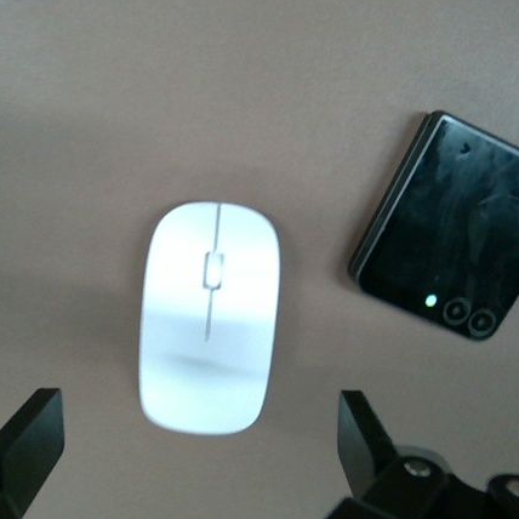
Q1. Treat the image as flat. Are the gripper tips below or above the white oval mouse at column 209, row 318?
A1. Below

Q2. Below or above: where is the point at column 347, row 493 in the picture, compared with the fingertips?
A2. Below

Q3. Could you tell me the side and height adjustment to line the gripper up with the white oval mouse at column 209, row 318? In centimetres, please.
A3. Right 0.1 centimeters, up 2.7 centimeters

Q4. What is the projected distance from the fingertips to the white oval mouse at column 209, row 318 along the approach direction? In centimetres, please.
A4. 3.8 centimeters

